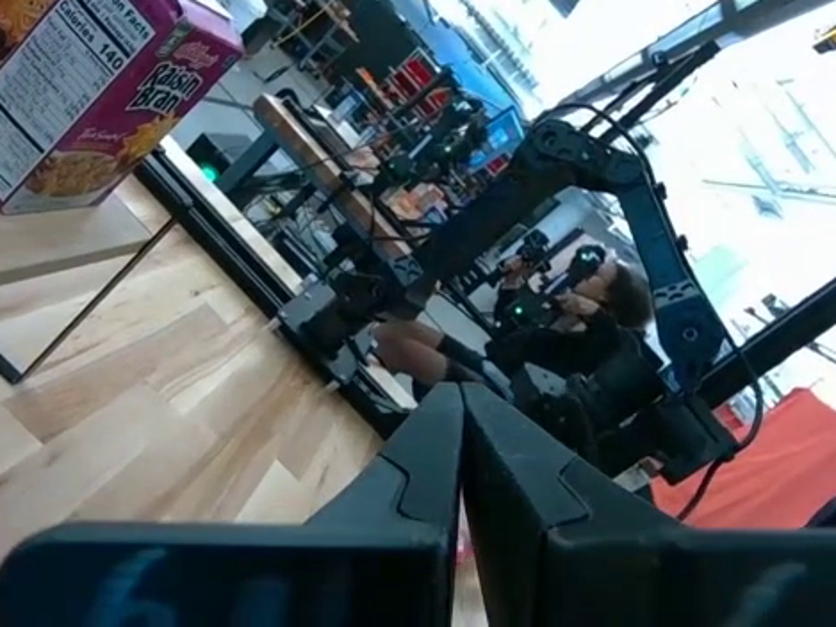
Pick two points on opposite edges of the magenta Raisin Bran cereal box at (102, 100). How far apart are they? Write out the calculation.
Real size ≈ 7.5 cm
Edges: (31, 32), (152, 148)
Size in pixels = sqrt((152 - 31)^2 + (148 - 32)^2) = 168 px
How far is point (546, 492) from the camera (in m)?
0.07
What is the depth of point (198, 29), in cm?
24.7
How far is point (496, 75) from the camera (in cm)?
473.4
